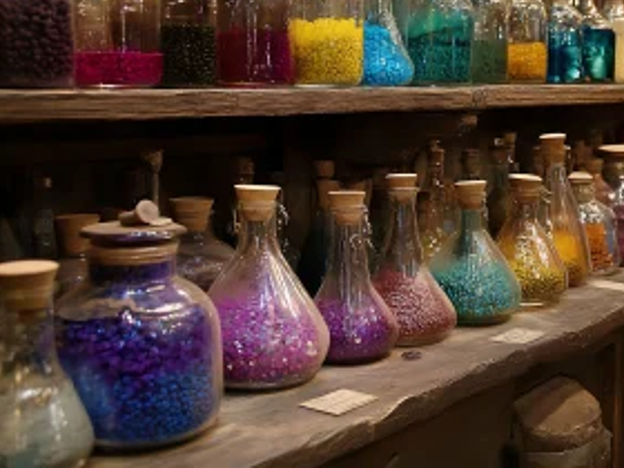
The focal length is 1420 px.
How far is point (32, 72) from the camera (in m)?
1.117
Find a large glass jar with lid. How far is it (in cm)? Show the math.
Pixel: (141, 342)
Opposite edges: (119, 223), (159, 444)
Span in pixels = sqrt((159 - 119)^2 + (444 - 223)^2) = 225 px
Real span ≈ 18.4 cm
Depth = focal length * real span / span in pixels = 1420 * 18.4 / 225 = 116.1 cm
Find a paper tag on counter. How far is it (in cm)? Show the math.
Pixel: (339, 402)
Opposite edges: (301, 406), (377, 397)
Span in pixels = sqrt((377 - 301)^2 + (406 - 397)^2) = 77 px
Real span ≈ 7.0 cm
Depth = focal length * real span / span in pixels = 1420 * 7.0 / 77 = 129.1 cm
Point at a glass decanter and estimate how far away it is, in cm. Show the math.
Pixel: (266, 306)
Opposite edges: (248, 186), (277, 386)
Span in pixels = sqrt((277 - 248)^2 + (386 - 186)^2) = 202 px
Real span ≈ 18.9 cm
Depth = focal length * real span / span in pixels = 1420 * 18.9 / 202 = 132.9 cm
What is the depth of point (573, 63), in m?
1.906
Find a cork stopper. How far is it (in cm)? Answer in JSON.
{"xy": [25, 284], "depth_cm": 109.0}
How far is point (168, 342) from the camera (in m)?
1.169
